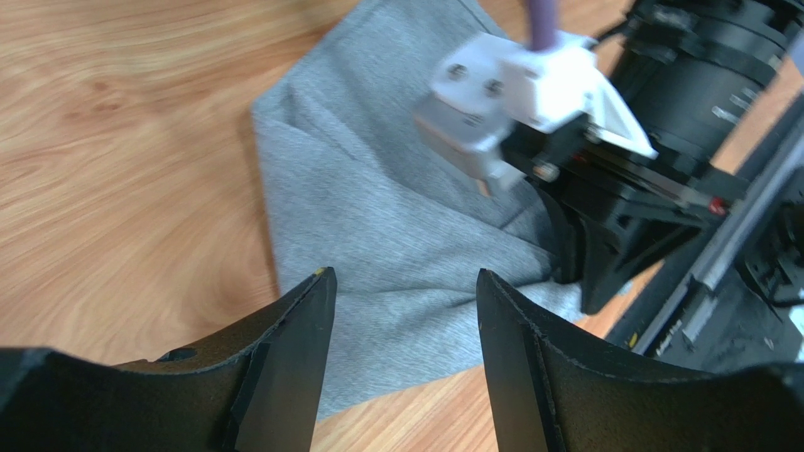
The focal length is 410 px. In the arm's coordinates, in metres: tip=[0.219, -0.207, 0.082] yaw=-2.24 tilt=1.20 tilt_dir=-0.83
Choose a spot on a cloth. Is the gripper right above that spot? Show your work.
Cloth: pixel (375, 217)
Going straight down, the gripper lands at: (355, 301)
Error right in the image ≈ 0.009 m
Error up in the image ≈ 0.047 m
Image right, in the arm's axes = (cos(yaw), sin(yaw)) = (cos(-2.24), sin(-2.24)) = (-0.620, -0.784)
Image up, in the arm's axes = (-sin(yaw), cos(yaw)) = (0.784, -0.620)
Move = error right * image right + error up * image up = 0.009 * (-0.620, -0.784) + 0.047 * (0.784, -0.620) = (0.031, -0.036) m
Target = tip + move = (0.219, -0.207) + (0.031, -0.036) = (0.250, -0.243) m
Distance to move = sqrt(0.031^2 + (-0.036)^2) = 0.048 m
Lined up (within 0.02 m)? 0.048 >= 0.02, so no
